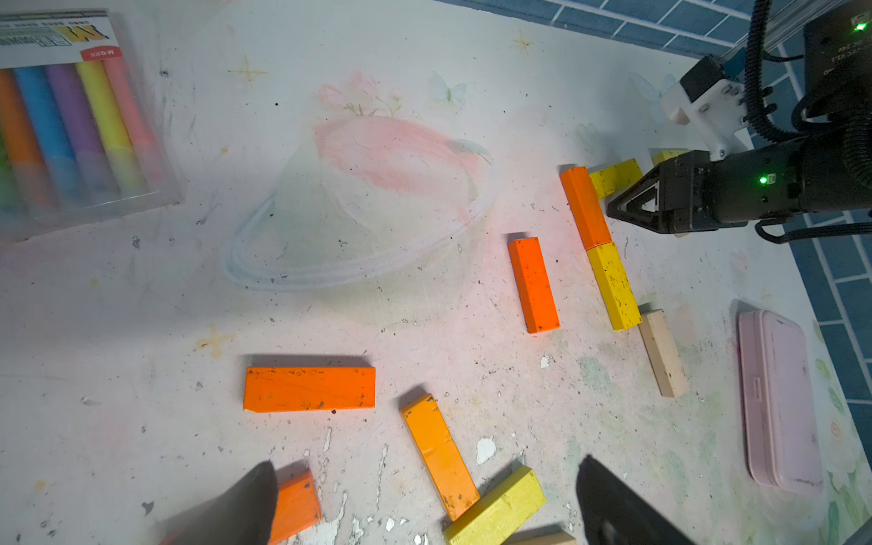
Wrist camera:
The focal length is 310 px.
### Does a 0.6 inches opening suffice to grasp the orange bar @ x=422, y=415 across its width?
No

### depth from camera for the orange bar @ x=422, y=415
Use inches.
About 9.6 inches

